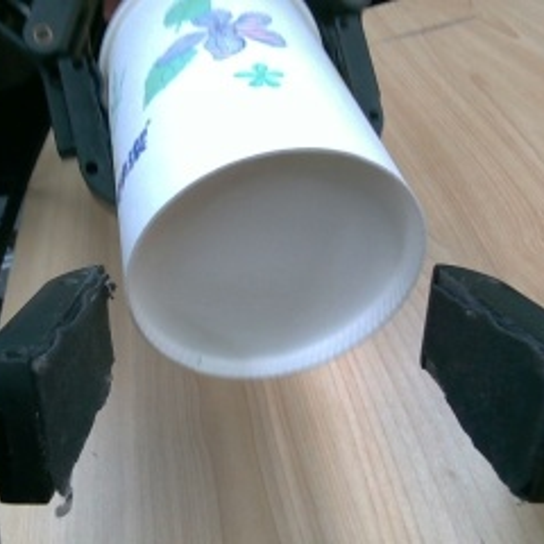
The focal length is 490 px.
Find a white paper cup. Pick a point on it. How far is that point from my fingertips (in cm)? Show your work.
Where the fingertips would meet: at (266, 309), depth ≈ 11.2 cm
White paper cup: at (273, 230), depth ≈ 9.5 cm
Forward = object depth - fingertip depth = 9.5 - 11.2 = -1.7 cm
Right of the fingertips ≈ 0.0 cm
Down from the fingertips ≈ -1.7 cm
Distance = √(forward² + right² + down²) = √((-1.7)² + 0.0² + (-1.7)²) = 2.4 cm
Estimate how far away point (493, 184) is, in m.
0.283
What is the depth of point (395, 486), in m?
0.189
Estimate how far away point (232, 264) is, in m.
0.099
